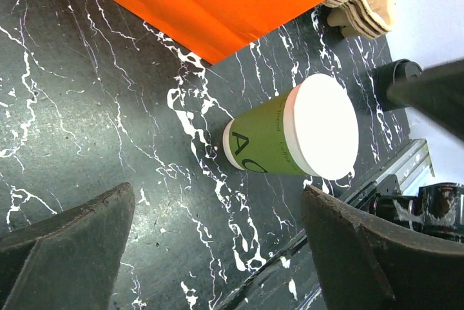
The white lid seen at (x=323, y=114) sideways from the fingers: how far? I need it in centimetres. Reply in plain English.

Roughly 8.5 centimeters right for the white lid seen at (x=323, y=114).

How far does the hand have to reach forward to get level with the white lid seen at (x=323, y=114)? I need it in centimetres. Reply in plain English.

The white lid seen at (x=323, y=114): 8.7 centimeters.

